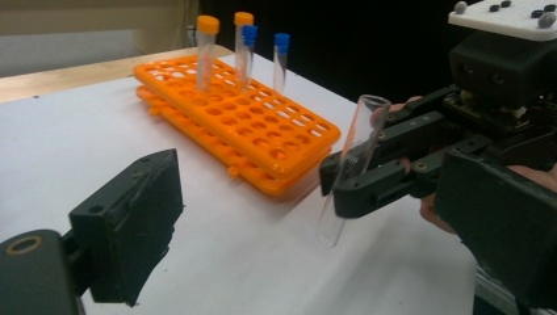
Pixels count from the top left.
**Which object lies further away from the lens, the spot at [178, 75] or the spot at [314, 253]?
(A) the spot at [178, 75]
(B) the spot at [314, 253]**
(A)

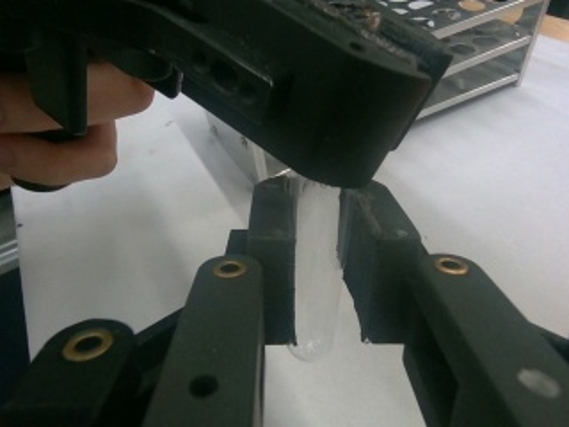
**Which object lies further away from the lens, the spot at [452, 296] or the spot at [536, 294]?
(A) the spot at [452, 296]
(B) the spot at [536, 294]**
(B)

